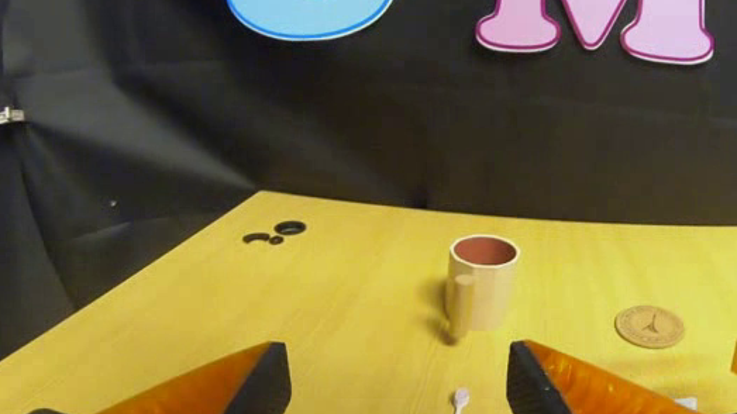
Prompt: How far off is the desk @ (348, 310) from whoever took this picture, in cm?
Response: 53.5 cm.

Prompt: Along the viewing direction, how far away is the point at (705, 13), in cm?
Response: 45.3 cm.

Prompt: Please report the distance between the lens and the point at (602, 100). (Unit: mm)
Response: 578 mm.

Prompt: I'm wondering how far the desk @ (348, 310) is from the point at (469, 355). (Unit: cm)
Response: 15.9 cm.

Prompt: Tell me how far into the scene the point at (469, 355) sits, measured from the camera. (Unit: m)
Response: 0.453 m.

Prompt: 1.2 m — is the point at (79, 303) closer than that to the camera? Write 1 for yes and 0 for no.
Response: 1

